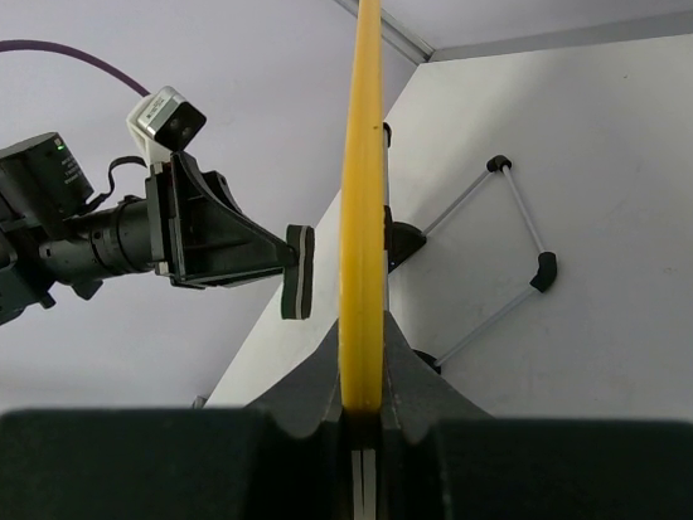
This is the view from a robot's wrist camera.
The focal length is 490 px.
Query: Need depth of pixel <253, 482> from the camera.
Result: Depth: 3.4 centimetres.
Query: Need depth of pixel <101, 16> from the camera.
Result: Depth: 68.8 centimetres.
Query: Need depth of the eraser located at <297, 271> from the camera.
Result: Depth: 37.5 centimetres.
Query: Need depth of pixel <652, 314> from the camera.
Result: Depth: 22.6 centimetres.
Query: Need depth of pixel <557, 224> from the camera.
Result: Depth: 31.3 centimetres.
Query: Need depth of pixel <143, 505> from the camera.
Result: Depth: 3.0 centimetres.
